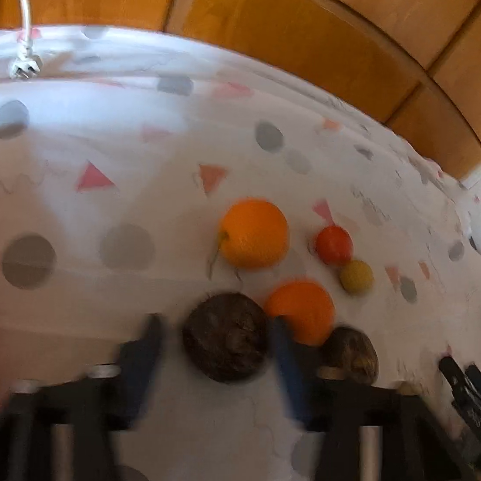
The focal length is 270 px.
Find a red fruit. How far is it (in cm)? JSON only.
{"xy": [332, 244], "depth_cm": 17.7}
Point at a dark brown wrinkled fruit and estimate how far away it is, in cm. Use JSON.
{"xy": [226, 331], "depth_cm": 11.1}
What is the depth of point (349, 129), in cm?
25.0
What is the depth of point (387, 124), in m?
0.367
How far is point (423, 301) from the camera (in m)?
0.218
